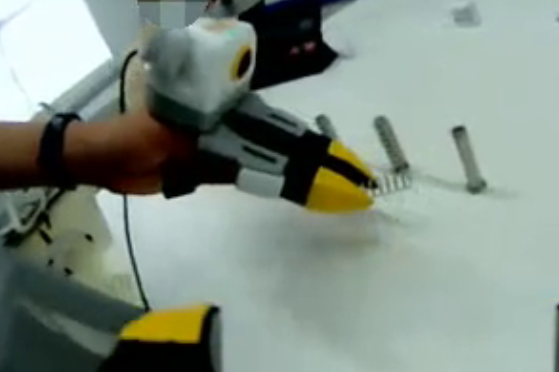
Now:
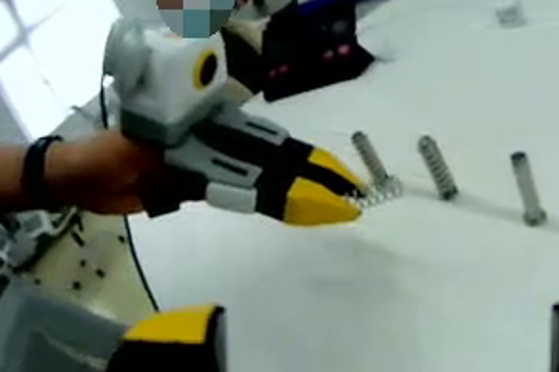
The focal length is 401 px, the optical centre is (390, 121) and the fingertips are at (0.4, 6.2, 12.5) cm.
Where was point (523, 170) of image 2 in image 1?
[463, 143]
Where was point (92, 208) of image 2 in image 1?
[110, 187]
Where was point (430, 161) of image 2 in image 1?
[383, 137]
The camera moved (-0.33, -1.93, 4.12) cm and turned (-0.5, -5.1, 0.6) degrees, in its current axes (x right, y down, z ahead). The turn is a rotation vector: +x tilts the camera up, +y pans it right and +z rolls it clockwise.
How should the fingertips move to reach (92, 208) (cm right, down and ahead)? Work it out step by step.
Same point in image 1: (110, 187)
Lens distortion: too large to triangulate
Estimated depth ≈ 23.5 cm
Right of the camera ≈ -22.3 cm
Down from the camera ≈ 6.5 cm
Offset = (right, down, depth) - fingertips = (-22.3, 6.5, 23.5) - (0.4, 6.2, 12.5) = (-22.7, 0.3, 11.0) cm
Is that point where the fingertips would close? no
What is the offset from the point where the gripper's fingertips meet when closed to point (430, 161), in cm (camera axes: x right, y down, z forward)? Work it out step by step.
Same point in image 1: (383, 137)
Lens distortion: small
Corrected for the turn = (383, 137) rotated by (0.5, 5.1, -0.6) degrees = (419, 133)
Parallax in y = 133 - 161 = -28 px
Pixels from centre = 133 - 121 = 12 px
Depth = (focal length × move down - pixels from centre × move ahead) / parallax = (401 × (-1.93) - 12 × 4.12) / (-28) = (-773.93 - 49.44) / (-28) = -823.37 / (-28) = 29.4 cm
Right of the camera = (x - centre x) × depth / focal length = (430 - 390) × 29.4 / 401 = 2.9 cm
Down from the camera = (y - centre y) × depth / focal length = (161 - 121) × 29.4 / 401 = 2.9 cm
Offset = (right, down, depth) - fingertips = (2.9, 2.9, 29.4) - (0.4, 6.2, 12.5) = (2.5, -3.3, 16.9) cm
Is that point where the fingertips would close? no
